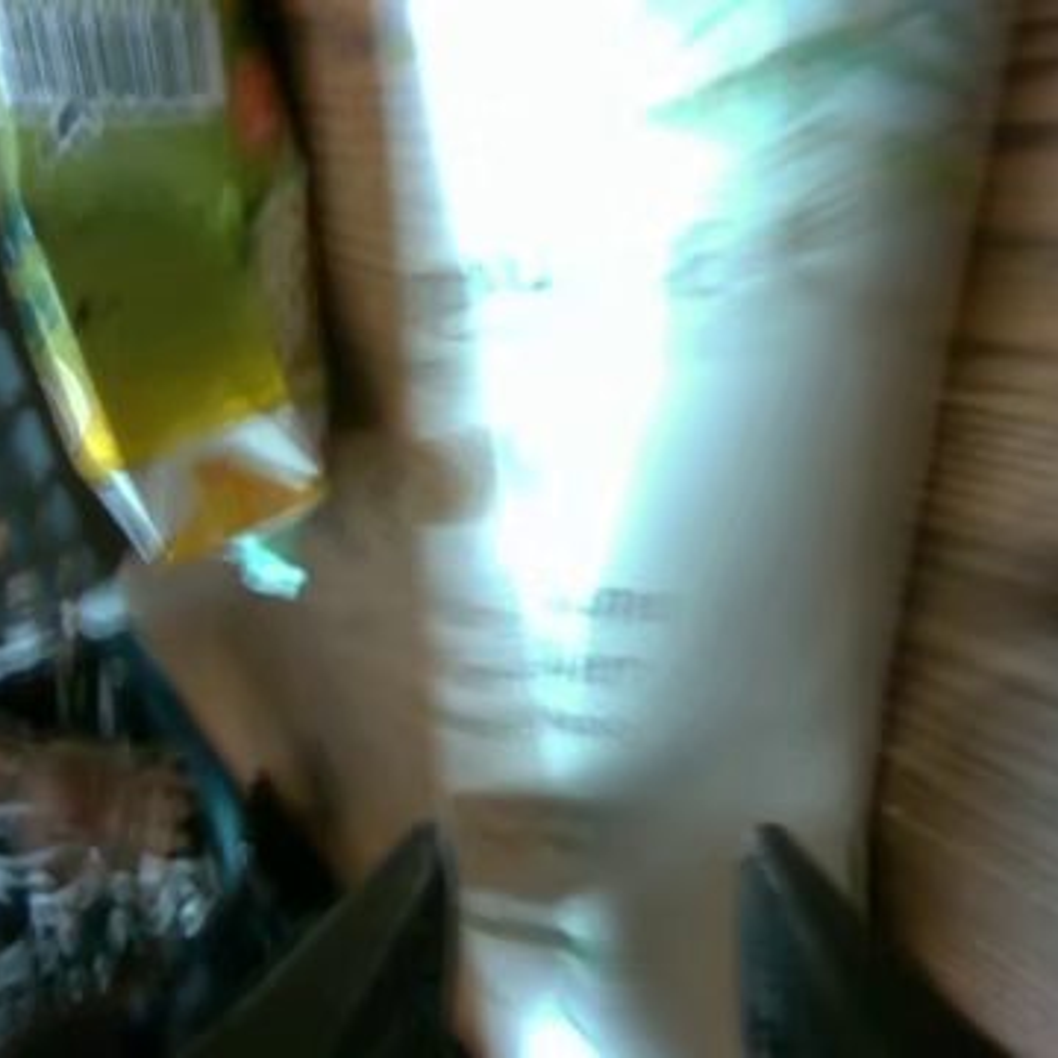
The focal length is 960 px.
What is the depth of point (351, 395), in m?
0.23
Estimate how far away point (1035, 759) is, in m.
0.11
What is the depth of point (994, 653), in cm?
10.7
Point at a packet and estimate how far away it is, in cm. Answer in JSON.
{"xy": [139, 157], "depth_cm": 17.7}
